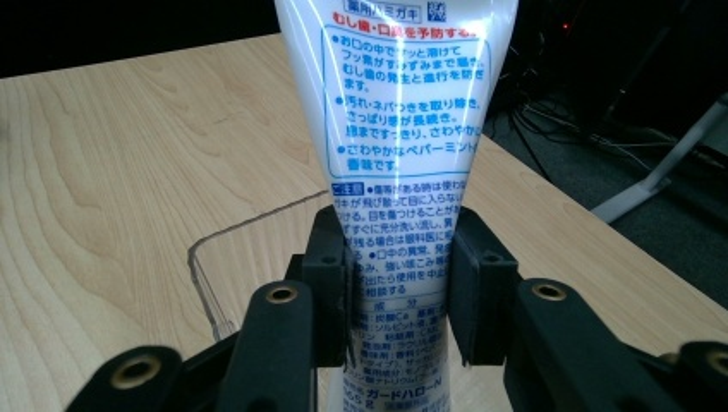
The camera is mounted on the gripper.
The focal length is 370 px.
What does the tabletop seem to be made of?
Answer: Light wood or wood laminate
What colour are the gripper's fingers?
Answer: The gripper's fingers are black.
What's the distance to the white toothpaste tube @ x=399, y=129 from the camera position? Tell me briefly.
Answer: In camera coordinates, the white toothpaste tube @ x=399, y=129 has a depth of 7.6 centimeters.
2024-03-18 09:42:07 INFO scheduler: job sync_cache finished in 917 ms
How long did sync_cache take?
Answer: 917 ms
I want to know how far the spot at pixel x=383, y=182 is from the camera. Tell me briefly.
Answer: The spot at pixel x=383, y=182 sits 7.8 centimeters from the camera.
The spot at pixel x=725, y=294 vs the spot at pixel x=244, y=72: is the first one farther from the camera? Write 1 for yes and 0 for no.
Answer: 1
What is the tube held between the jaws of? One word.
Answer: Gripper
